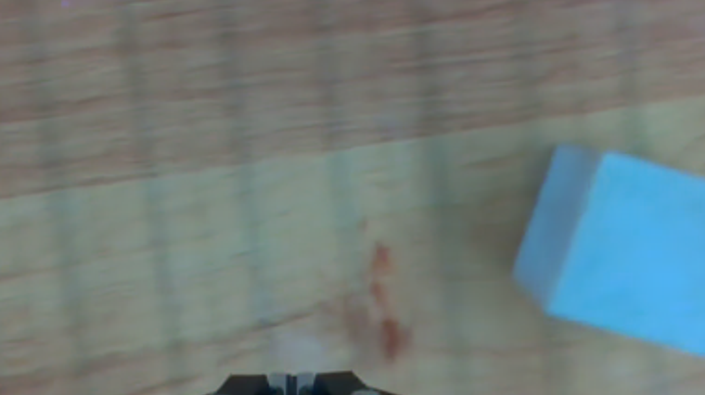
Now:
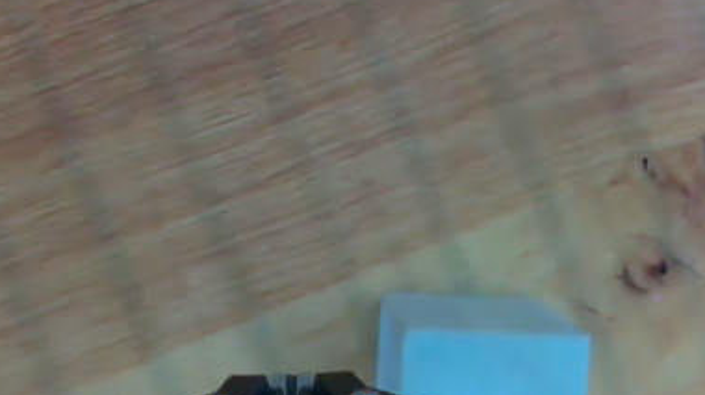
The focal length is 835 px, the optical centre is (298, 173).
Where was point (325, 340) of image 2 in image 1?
[494, 171]
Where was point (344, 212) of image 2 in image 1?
[543, 57]
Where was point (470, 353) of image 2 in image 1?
[659, 187]
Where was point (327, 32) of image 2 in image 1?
out of view
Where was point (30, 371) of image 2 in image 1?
[224, 133]
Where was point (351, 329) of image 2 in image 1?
[521, 167]
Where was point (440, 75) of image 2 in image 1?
out of view
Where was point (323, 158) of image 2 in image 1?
[538, 3]
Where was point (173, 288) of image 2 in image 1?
[369, 90]
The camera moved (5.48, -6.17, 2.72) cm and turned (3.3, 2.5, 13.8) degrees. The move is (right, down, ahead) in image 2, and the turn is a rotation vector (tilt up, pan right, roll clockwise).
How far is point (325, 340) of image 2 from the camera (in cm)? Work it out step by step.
Same point in image 1: (494, 171)
Lens distortion: small
Corrected for the turn = (494, 171) rotated by (-3.3, -2.5, -13.8) degrees = (456, 177)
Parallax in y = 177 - 340 = -163 px
Pixels from centre = 177 - 173 = 4 px
Depth = (focal length * move down - pixels from centre * move ahead) / parallax = (835 * (-6.17) - 4 * 2.72) / (-163) = (-5151.95 - 10.88) / (-163) = -5162.83 / (-163) = 31.7 cm
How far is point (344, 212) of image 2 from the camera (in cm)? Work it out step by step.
Same point in image 1: (543, 57)
Lens distortion: small
Corrected for the turn = (543, 57) rotated by (-3.3, -2.5, -13.8) degrees = (474, 57)
Parallax in y = 57 - 212 = -155 px
Pixels from centre = 57 - 173 = -116 px
Depth = (focal length * move down - pixels from centre * move ahead) / parallax = (835 * (-6.17) - (-116) * 2.72) / (-155) = (-5151.95 - (-315.52)) / (-155) = -4836.43 / (-155) = 31.2 cm
